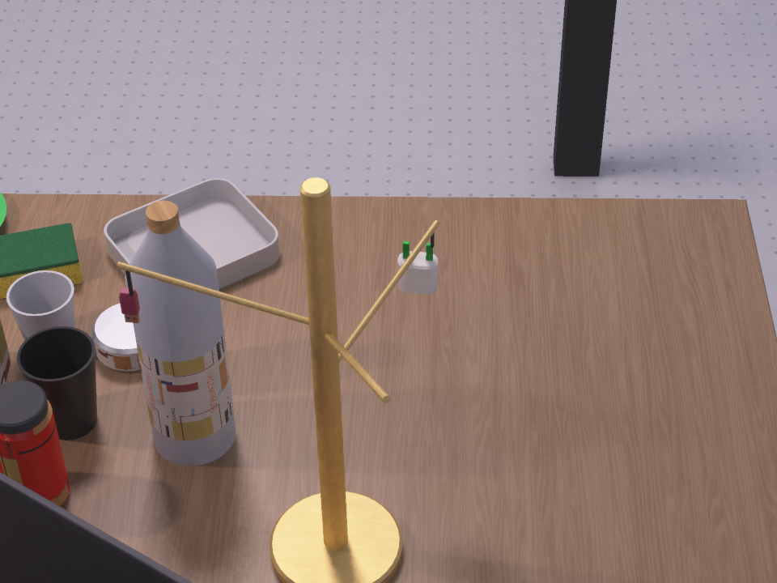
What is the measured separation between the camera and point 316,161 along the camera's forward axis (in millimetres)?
3091

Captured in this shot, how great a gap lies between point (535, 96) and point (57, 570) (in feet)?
6.932

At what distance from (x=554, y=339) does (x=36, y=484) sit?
1.952ft

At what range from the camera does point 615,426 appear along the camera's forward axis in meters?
1.651

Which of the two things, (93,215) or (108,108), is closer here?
(93,215)

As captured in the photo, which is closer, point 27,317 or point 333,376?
point 333,376

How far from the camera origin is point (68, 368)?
5.431ft

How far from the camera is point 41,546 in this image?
1318 millimetres

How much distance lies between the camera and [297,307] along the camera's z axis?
1793mm

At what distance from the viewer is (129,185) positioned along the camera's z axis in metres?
3.044

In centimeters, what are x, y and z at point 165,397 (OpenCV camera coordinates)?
(-22.4, 10.6, 155.1)

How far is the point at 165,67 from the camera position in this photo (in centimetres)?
333.9

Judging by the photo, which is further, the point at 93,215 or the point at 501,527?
the point at 93,215

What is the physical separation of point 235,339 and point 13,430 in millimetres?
341

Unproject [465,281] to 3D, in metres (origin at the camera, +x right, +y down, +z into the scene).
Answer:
(0.091, -0.012, 1.822)

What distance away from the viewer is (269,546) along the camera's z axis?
1525 mm

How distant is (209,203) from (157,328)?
468 mm
